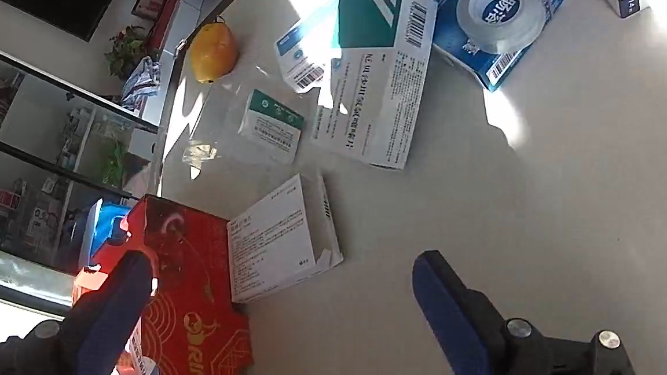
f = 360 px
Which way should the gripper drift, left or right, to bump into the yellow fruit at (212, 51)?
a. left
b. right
a
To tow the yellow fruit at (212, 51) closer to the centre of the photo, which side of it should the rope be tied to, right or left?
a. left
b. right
b
